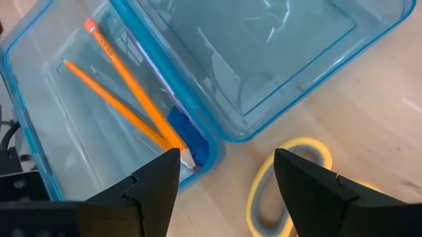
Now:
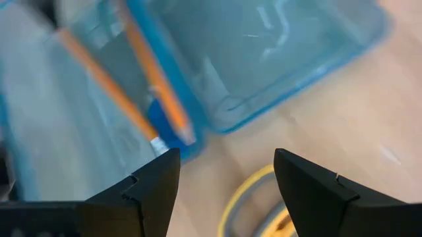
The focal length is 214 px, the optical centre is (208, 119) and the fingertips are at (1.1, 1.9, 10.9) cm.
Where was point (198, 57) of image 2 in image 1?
[205, 55]
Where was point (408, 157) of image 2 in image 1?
out of view
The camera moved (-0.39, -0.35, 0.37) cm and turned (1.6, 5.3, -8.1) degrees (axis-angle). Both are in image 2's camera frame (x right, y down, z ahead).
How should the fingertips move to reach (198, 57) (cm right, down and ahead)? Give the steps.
Same point in image 1: (205, 55)
Lens distortion: small
With the camera's turn undone = (205, 55) rotated by (-1.6, -5.3, 8.1) degrees = (194, 60)
Disparity in x = 194 - 198 = -4 px, too small to triangulate
Depth: about 17.2 cm
Right of the camera = (x - centre x) * depth / focal length = (198 - 208) * 17.2 / 214 = -0.8 cm
Down from the camera = (y - centre y) * depth / focal length = (57 - 119) * 17.2 / 214 = -5.0 cm
Offset = (right, down, depth) - fingertips = (-0.8, -5.0, 17.2) - (1.1, 1.9, 10.9) = (-1.9, -6.9, 6.3) cm
Between the fingers? no
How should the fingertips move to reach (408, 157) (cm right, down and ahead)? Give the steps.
Same point in image 1: out of view, so can't triangulate
Depth: about 12.1 cm
Right of the camera = (x - centre x) * depth / focal length = (408 - 208) * 12.1 / 214 = 11.3 cm
Down from the camera = (y - centre y) * depth / focal length = (157 - 119) * 12.1 / 214 = 2.1 cm
Offset = (right, down, depth) - fingertips = (11.3, 2.1, 12.1) - (1.1, 1.9, 10.9) = (10.2, 0.2, 1.2) cm
Between the fingers? no
